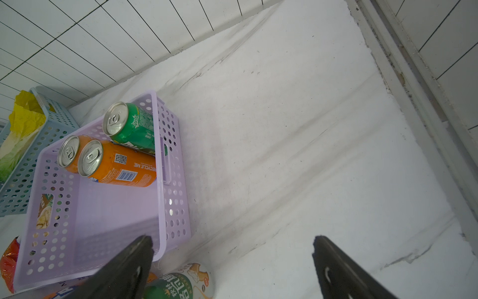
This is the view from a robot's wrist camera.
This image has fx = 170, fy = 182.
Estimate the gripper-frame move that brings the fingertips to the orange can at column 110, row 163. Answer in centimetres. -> left 19.0 centimetres, then down 4.5 centimetres, then forward 15.7 centimetres
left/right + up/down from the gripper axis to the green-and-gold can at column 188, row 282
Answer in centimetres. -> left 5.9 centimetres, then down 15.5 centimetres
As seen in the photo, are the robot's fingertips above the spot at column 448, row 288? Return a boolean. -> true
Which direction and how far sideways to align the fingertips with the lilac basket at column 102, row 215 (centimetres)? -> left 29.4 centimetres
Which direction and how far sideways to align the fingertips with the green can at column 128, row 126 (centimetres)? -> left 16.2 centimetres
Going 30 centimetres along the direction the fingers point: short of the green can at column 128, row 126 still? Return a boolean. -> false
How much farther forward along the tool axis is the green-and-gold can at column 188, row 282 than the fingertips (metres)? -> 0.060 metres
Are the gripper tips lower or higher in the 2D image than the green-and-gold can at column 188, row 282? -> higher
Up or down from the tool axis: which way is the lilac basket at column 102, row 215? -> down
